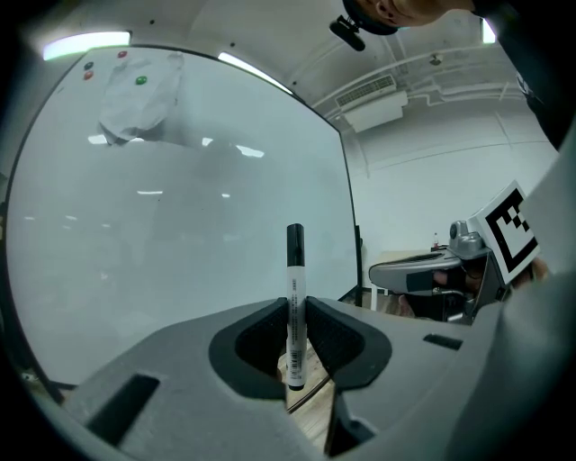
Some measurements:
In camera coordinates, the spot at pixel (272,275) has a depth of 33.1 cm.
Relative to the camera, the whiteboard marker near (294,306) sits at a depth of 11.1 cm.
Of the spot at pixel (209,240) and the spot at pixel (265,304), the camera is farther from the spot at pixel (209,240).
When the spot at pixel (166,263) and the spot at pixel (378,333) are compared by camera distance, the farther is the spot at pixel (166,263).
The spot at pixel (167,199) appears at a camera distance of 19.8 cm.
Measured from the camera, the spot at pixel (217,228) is 25.7 cm away.
